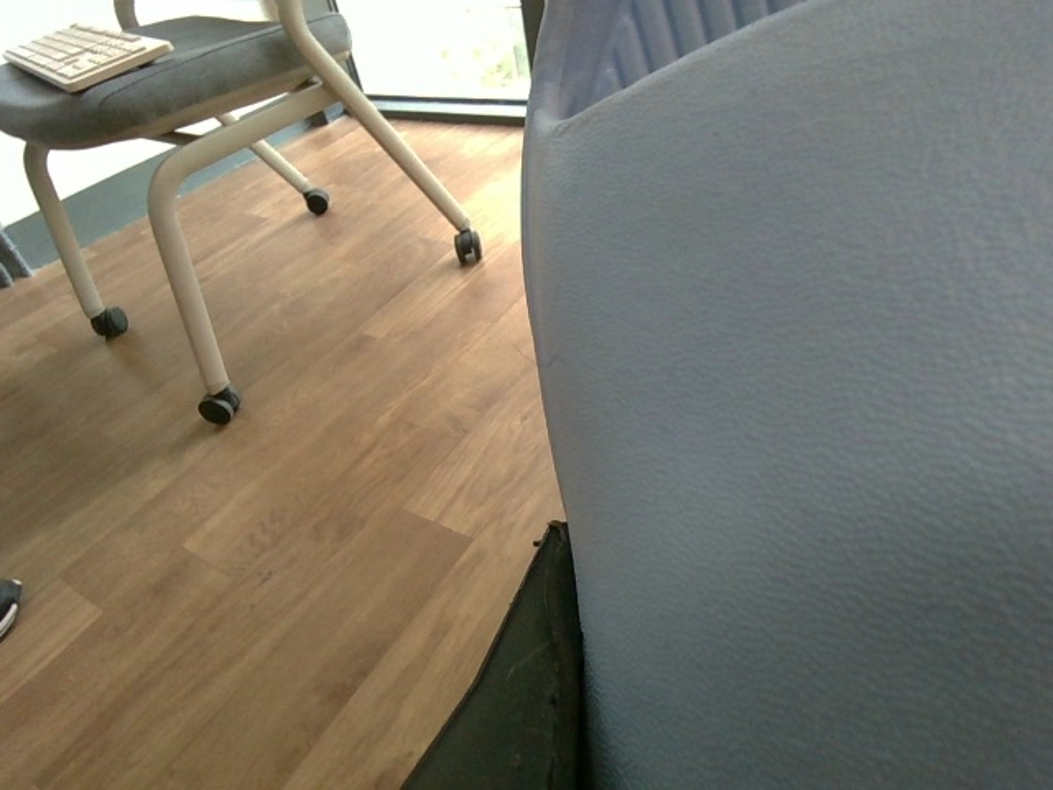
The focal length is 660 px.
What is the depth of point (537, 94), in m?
0.080
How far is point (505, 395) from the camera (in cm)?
91.8
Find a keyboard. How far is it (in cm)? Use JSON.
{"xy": [78, 56], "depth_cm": 79.4}
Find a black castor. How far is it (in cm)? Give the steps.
Pixel: (218, 407)
Edges: (206, 420), (236, 390)
Size in the image = √((236 - 206)² + (420 - 390)²) = 42 px
Actual size ≈ 6.2 cm
Distance = focal length × actual size / size in the image = 660 × 6.2 / 42 = 97.4 cm
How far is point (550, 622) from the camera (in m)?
0.070
